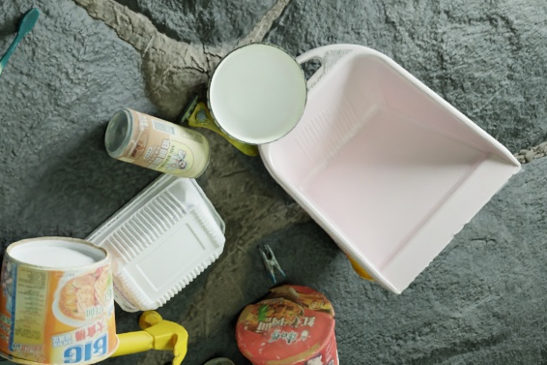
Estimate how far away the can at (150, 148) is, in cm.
103.3
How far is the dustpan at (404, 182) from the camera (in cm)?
107.0
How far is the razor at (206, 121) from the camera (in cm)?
108.9
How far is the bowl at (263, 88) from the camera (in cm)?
104.7
